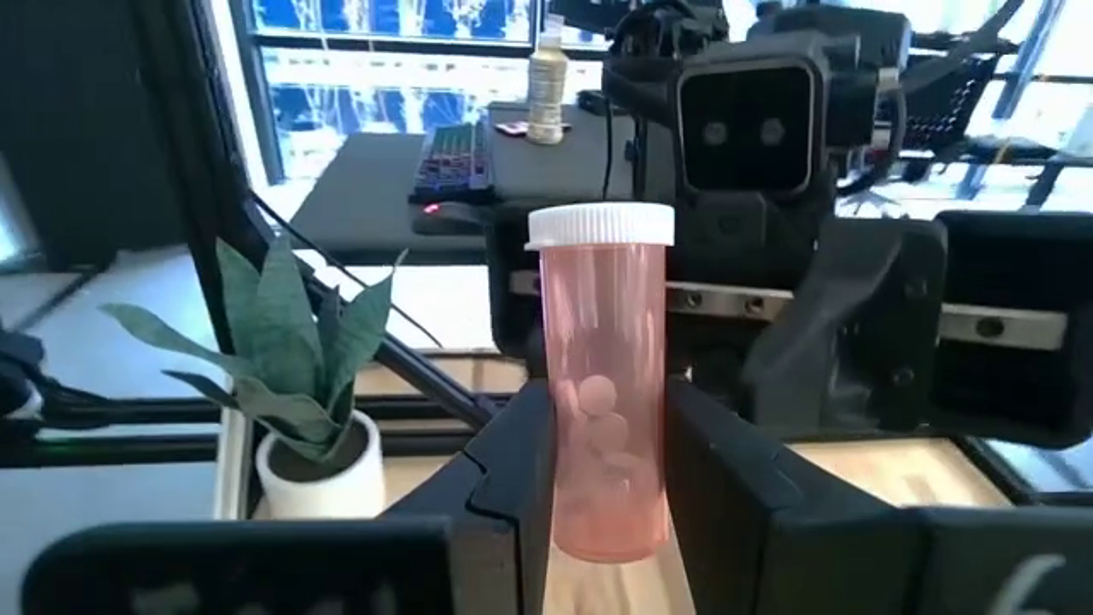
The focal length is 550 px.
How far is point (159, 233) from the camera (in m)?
2.749
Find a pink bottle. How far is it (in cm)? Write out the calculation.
Position in the image: (602, 241)
Endpoints: (601, 204), (601, 561)
Apparent span = 561 - 204 = 357 px
Real span ≈ 6.2 cm
Depth = focal length · real span / apparent span = 550 · 6.2 / 357 = 9.6 cm
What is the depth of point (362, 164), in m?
1.135
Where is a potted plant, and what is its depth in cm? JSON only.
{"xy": [301, 356], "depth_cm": 39.6}
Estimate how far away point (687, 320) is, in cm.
18.6
